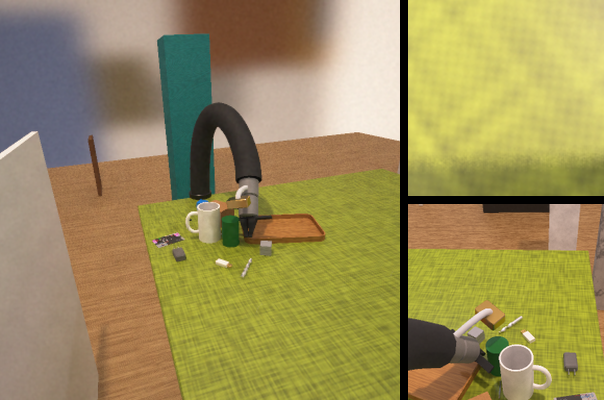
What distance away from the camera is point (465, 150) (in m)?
0.124

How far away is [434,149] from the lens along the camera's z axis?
125 millimetres

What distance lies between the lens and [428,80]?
12.5cm

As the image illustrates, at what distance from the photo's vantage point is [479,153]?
124 mm

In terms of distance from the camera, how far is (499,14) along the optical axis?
0.124 metres
